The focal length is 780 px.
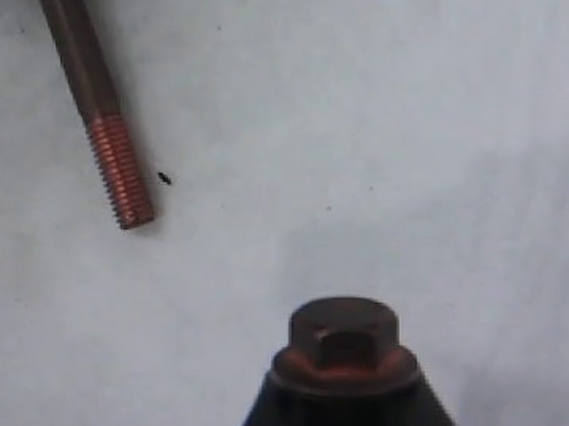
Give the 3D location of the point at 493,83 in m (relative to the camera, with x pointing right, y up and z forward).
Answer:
(0.048, 0.030, 0.175)

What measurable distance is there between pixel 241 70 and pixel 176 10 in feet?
0.068

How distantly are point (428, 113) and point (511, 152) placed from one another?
0.069ft

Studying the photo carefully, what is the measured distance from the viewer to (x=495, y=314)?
0.176 metres

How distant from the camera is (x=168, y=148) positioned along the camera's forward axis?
18.4 cm

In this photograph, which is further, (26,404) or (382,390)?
(26,404)

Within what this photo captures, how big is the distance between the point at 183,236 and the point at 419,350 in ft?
0.199

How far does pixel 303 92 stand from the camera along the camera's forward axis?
180 millimetres

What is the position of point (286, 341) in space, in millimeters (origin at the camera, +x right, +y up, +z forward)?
(0, -30, 181)

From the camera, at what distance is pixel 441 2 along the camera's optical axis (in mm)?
177

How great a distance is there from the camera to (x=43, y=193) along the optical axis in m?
0.187

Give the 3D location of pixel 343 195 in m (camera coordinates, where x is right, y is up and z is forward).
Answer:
(0.014, 0.004, 0.179)

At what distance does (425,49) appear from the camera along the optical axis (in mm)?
177

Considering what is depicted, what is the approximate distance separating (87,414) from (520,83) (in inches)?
4.95

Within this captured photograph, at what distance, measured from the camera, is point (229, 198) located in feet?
0.598

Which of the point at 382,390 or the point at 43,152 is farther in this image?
the point at 43,152

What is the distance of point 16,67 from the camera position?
0.188 metres

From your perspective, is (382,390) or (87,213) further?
(87,213)

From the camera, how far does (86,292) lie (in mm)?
186

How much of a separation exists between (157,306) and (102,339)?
1.5 centimetres

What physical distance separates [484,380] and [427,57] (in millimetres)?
75
